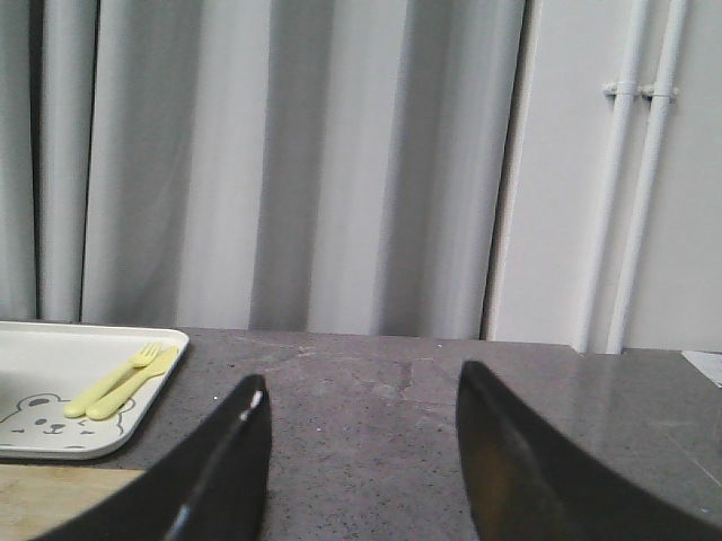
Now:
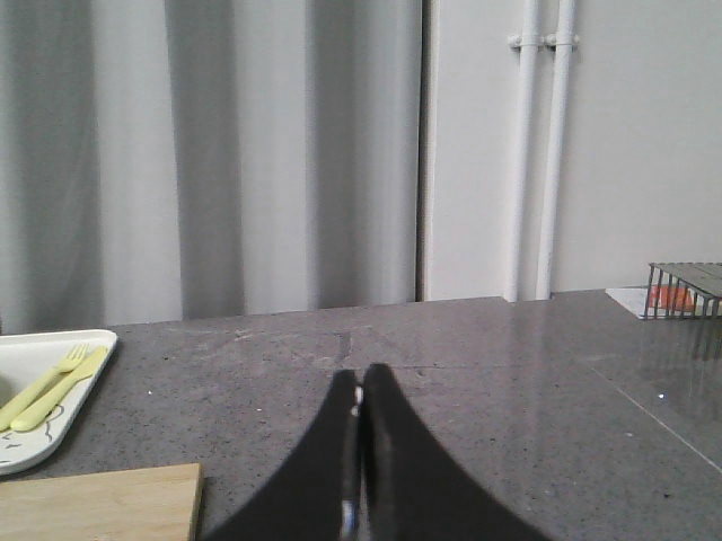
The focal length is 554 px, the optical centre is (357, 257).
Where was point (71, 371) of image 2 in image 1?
[144, 367]
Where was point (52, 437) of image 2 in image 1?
[123, 430]
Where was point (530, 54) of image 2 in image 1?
[626, 103]
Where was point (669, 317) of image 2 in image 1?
out of view
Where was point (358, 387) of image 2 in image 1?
on the gripper
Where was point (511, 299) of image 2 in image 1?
[580, 349]
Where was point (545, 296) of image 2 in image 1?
[616, 351]
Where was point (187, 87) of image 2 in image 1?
[281, 108]
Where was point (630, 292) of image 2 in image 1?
[708, 357]
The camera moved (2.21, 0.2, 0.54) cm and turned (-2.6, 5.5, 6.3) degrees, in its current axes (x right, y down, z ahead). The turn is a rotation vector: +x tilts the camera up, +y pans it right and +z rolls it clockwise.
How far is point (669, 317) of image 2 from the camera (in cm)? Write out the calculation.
Same point in image 1: out of view, so can't triangulate
Depth: about 73.1 cm
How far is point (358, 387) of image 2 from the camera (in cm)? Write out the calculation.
Same point in image 1: it moves with the camera, so can't triangulate
Depth: about 10.3 cm
